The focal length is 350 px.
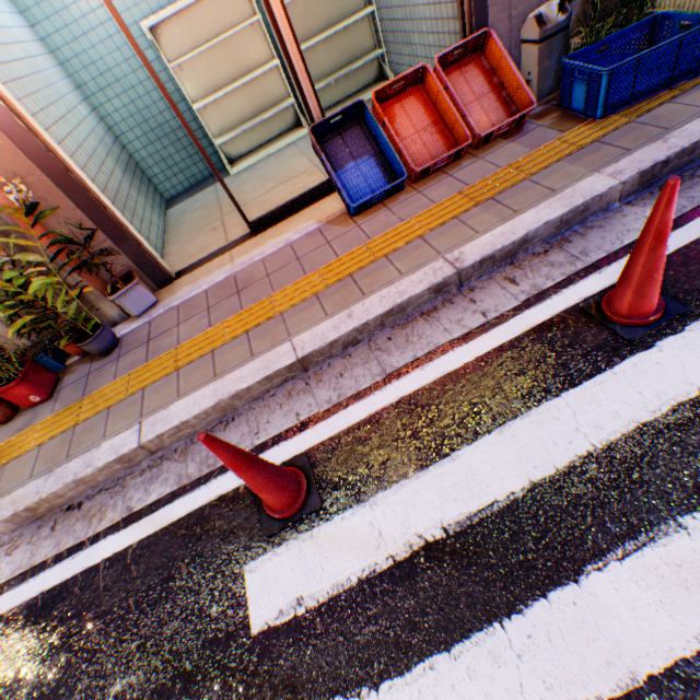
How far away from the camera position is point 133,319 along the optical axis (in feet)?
13.0

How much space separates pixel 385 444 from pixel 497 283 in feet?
4.92

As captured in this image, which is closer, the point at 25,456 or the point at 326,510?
the point at 326,510

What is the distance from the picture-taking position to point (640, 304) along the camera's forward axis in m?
2.03

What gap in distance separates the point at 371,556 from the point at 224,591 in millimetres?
887

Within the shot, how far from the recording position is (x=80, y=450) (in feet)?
9.41

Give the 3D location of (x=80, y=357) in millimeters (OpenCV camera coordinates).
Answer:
(-2961, 78, 3844)

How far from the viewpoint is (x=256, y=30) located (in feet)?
16.9

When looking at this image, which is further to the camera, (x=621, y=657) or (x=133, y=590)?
(x=133, y=590)

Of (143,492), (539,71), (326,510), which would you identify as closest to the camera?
(326,510)

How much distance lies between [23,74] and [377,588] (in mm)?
5765

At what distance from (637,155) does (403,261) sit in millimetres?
1963

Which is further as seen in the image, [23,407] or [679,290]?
[23,407]

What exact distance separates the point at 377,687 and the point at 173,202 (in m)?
6.92

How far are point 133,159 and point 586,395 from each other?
699 centimetres

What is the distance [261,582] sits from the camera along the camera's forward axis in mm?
1954

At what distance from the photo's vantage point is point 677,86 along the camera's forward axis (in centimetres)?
308

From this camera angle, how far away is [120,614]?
2.12 meters

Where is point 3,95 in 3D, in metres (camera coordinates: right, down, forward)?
(-2.77, -2.03, 2.80)

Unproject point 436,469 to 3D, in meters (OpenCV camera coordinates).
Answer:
(0.50, 0.68, 2.00)

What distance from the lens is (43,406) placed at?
3.48 m

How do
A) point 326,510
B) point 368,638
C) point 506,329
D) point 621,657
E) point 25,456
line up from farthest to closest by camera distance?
point 25,456
point 506,329
point 326,510
point 368,638
point 621,657

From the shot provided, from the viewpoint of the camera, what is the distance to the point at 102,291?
3.73 metres
